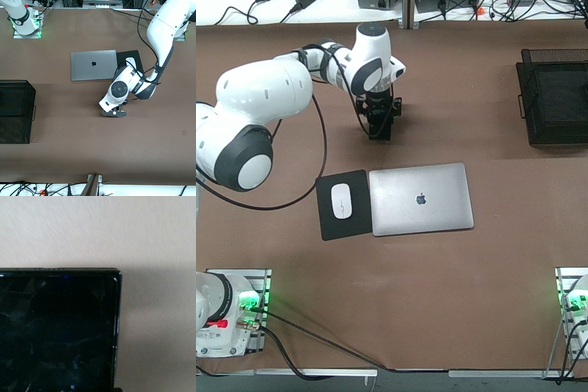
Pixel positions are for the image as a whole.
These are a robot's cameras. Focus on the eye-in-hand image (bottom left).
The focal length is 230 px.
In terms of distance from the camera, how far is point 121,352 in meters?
0.164

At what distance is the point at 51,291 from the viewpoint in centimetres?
11.3

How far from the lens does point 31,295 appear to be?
11.3 cm

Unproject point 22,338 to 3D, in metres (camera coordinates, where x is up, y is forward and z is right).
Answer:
(-0.024, 0.119, -0.040)

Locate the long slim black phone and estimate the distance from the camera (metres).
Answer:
(53, 341), 0.121 metres

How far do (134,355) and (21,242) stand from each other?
0.108m

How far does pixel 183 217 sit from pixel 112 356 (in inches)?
3.78

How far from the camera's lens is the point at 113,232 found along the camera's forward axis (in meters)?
0.149

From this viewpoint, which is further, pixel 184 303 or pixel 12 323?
pixel 184 303

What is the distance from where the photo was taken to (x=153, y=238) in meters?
0.153

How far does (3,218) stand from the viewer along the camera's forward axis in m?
0.139

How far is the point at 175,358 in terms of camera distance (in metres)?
0.170

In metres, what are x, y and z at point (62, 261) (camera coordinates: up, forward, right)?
(0.021, 0.148, -0.023)

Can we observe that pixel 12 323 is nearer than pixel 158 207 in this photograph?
Yes

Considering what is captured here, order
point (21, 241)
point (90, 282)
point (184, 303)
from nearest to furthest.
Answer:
point (90, 282) < point (21, 241) < point (184, 303)

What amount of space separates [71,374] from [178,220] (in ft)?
0.373

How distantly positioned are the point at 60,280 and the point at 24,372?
0.057 metres

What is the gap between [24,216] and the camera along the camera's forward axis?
5.51 inches
